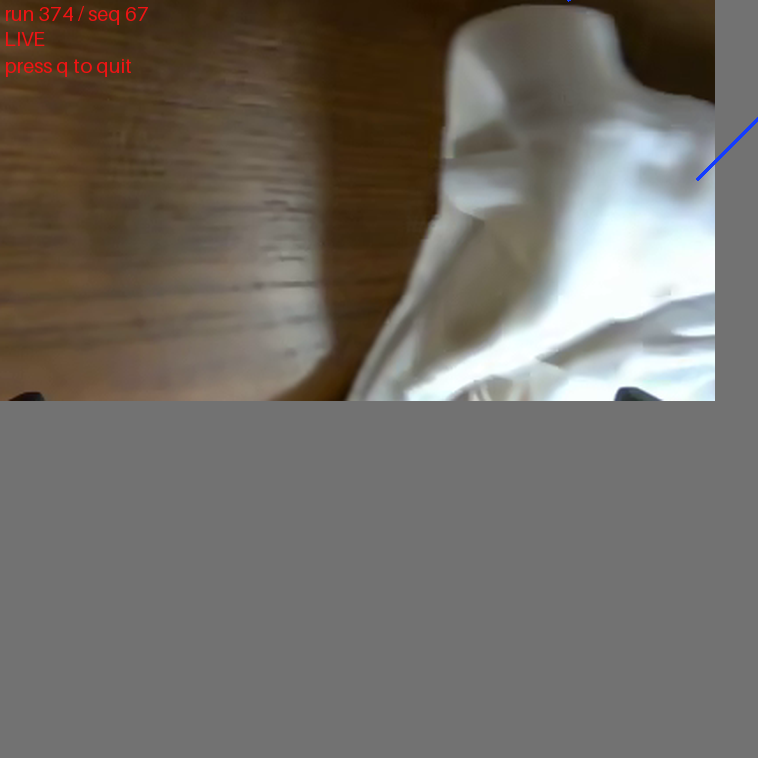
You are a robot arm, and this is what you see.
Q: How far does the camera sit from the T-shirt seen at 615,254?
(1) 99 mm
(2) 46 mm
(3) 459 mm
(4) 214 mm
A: 1
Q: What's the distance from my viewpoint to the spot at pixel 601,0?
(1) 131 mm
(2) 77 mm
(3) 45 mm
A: 1
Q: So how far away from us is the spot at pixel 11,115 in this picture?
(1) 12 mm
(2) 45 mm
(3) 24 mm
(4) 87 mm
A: 4
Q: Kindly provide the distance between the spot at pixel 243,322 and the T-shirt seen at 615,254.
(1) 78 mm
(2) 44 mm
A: 1
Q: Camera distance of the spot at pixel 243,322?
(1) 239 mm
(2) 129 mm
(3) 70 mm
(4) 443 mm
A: 2
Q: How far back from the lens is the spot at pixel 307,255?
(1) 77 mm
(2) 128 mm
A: 2
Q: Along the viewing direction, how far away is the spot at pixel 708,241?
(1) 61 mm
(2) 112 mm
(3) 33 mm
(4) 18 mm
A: 2
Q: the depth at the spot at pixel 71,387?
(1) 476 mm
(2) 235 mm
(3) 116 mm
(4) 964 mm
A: 3
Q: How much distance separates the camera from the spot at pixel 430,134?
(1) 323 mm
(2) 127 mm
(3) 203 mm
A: 2
